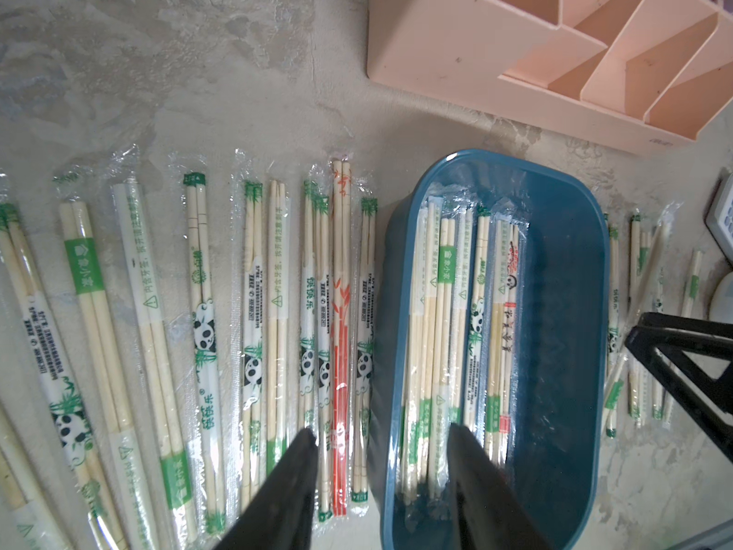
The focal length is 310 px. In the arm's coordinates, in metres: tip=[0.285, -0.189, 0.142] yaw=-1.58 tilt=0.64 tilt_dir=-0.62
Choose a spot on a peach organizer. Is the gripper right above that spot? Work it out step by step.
Peach organizer: at (622, 73)
Where the gripper would land: (318, 358)
Offset right in the image ≈ 0.260 m
Offset up in the image ≈ 0.219 m
Image right, in the arm's axes = (cos(yaw), sin(yaw)) = (cos(-1.58), sin(-1.58)) = (-0.009, -1.000)
Image up, in the arm's axes = (-sin(yaw), cos(yaw)) = (1.000, -0.009)
Move = offset right · image right + offset up · image up = 0.260 · (-0.009, -1.000) + 0.219 · (1.000, -0.009) = (0.217, -0.262) m
New position = tip + move = (0.285, -0.189) + (0.217, -0.262) = (0.502, -0.451) m
Distance to move = √(0.217² + (-0.262)²) = 0.340 m
Lined up (within 0.02 m)? 0.340 ≥ 0.02, so no
